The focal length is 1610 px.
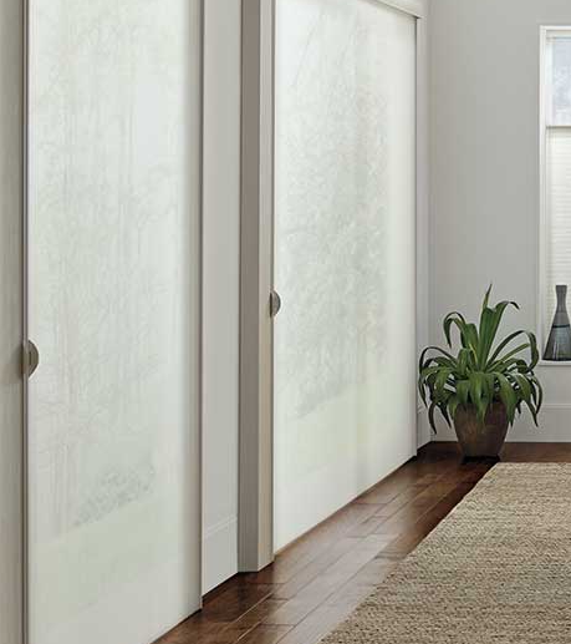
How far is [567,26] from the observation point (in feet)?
28.8

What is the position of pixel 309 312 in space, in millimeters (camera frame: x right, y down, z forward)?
(94, -40, 6365)

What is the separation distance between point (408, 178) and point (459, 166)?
0.75 meters

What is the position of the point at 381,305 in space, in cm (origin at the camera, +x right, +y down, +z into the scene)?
(46, -8, 765)

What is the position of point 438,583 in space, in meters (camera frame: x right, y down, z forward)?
(0.52, 0.88, 5.46)

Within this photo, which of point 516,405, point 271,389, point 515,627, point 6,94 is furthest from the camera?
point 516,405

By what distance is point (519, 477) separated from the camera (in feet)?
25.0

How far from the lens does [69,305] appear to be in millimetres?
4226

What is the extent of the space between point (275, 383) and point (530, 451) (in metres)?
3.03

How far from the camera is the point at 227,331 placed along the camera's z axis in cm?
557

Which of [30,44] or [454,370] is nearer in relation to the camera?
[30,44]

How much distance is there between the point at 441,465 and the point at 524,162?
180cm

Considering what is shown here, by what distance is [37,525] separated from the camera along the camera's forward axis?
13.3 ft

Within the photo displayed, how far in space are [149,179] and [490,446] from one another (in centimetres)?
406

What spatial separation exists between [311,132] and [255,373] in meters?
1.16

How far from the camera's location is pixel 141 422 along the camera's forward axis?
4.71 metres

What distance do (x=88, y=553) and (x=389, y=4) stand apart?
4.05 m

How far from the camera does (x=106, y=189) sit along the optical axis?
444cm

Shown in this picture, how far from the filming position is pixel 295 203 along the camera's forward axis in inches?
242

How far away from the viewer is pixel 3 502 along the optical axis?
388cm

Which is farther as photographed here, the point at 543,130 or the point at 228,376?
the point at 543,130

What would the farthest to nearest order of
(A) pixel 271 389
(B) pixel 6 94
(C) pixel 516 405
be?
(C) pixel 516 405 → (A) pixel 271 389 → (B) pixel 6 94
